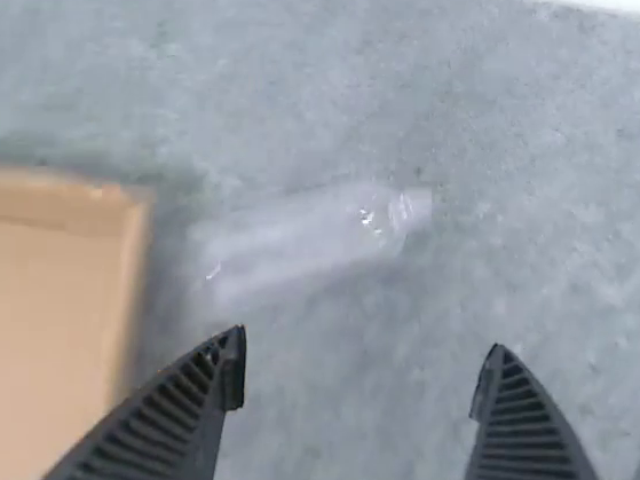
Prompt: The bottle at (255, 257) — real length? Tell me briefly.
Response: Looks like 12.8 cm.

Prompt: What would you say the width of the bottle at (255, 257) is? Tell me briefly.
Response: Close to 4.6 cm.

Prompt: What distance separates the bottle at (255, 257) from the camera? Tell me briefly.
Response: 24.6 cm from the camera.

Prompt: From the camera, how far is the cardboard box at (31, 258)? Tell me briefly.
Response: Depth: 23.1 cm.

